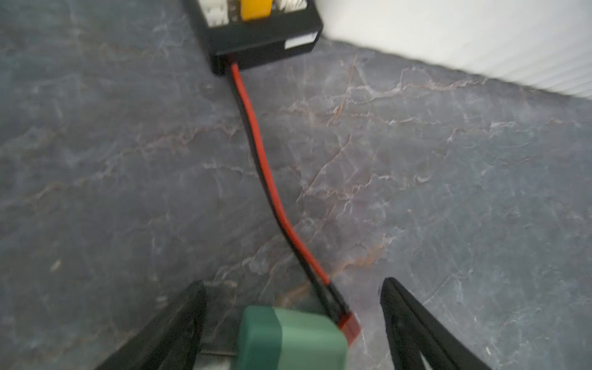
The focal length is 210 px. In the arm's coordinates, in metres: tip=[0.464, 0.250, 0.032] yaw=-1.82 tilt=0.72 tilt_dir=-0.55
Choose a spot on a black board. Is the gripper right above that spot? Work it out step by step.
Black board: at (256, 38)
Spot straight below the gripper: (284, 287)
Error right in the image ≈ -0.022 m
Error up in the image ≈ 0.119 m
Image right, in the arm's axes = (cos(yaw), sin(yaw)) = (cos(-1.82), sin(-1.82)) = (-0.247, -0.969)
Image up, in the arm's axes = (-sin(yaw), cos(yaw)) = (0.969, -0.247)
Move = error right · image right + error up · image up = -0.022 · (-0.247, -0.969) + 0.119 · (0.969, -0.247) = (0.121, -0.008) m
Goal = tip + move = (0.464, 0.250) + (0.121, -0.008) = (0.585, 0.242) m
Distance to move = √(0.121² + (-0.008)²) = 0.121 m
Lined up (within 0.02 m)? 0.121 ≥ 0.02, so no
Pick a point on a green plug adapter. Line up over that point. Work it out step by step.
Green plug adapter: at (288, 339)
Spot straight below the gripper: (284, 287)
Error right in the image ≈ -0.004 m
Error up in the image ≈ -0.012 m
Image right, in the arm's axes = (cos(yaw), sin(yaw)) = (cos(-1.82), sin(-1.82)) = (-0.247, -0.969)
Image up, in the arm's axes = (-sin(yaw), cos(yaw)) = (0.969, -0.247)
Move = error right · image right + error up · image up = -0.004 · (-0.247, -0.969) + (-0.012) · (0.969, -0.247) = (-0.011, 0.007) m
Goal = tip + move = (0.464, 0.250) + (-0.011, 0.007) = (0.453, 0.257) m
Distance to move = √((-0.011)² + 0.007²) = 0.013 m
Lined up already (within 0.02 m)? 0.013 < 0.02, so yes
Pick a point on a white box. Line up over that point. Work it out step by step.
White box: at (464, 31)
Spot straight below the gripper: (284, 287)
Error right in the image ≈ 0.099 m
Error up in the image ≈ 0.137 m
Image right, in the arm's axes = (cos(yaw), sin(yaw)) = (cos(-1.82), sin(-1.82)) = (-0.247, -0.969)
Image up, in the arm's axes = (-sin(yaw), cos(yaw)) = (0.969, -0.247)
Move = error right · image right + error up · image up = 0.099 · (-0.247, -0.969) + 0.137 · (0.969, -0.247) = (0.108, -0.130) m
Goal = tip + move = (0.464, 0.250) + (0.108, -0.130) = (0.572, 0.120) m
Distance to move = √(0.108² + (-0.130)²) = 0.169 m
Lined up already (within 0.02 m)? 0.169 ≥ 0.02, so no
